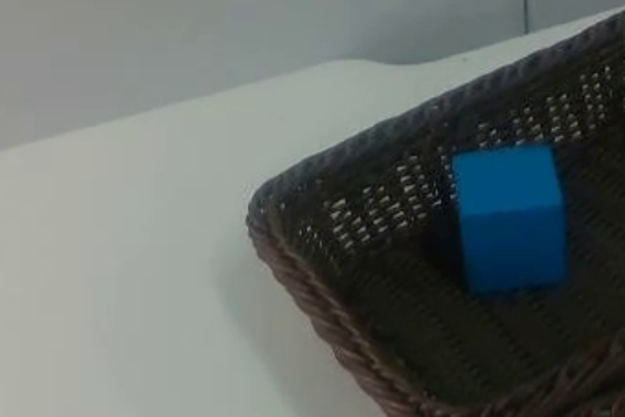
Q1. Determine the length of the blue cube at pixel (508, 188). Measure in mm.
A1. 67 millimetres

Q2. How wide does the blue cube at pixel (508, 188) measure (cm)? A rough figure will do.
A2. 5 centimetres

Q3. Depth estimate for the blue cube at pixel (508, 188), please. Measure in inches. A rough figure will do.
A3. 21 inches

